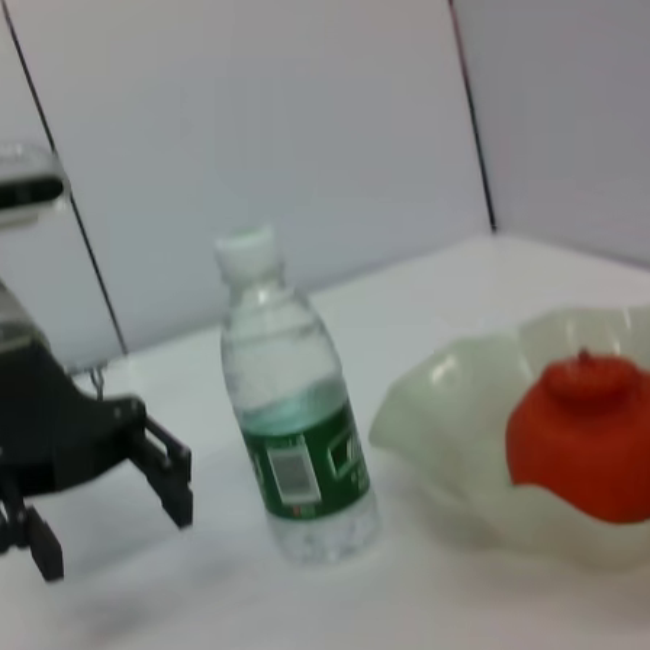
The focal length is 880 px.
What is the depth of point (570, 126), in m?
0.75
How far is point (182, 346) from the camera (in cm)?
85.9
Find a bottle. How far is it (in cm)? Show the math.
Location: (298, 415)
Opposite edges: (244, 234), (334, 561)
Apparent size = √((334 - 244)² + (561 - 234)²) = 339 px
Real size ≈ 17.7 cm
Distance = focal length · real size / apparent size = 880 · 17.7 / 339 = 45.9 cm
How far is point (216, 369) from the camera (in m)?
0.77
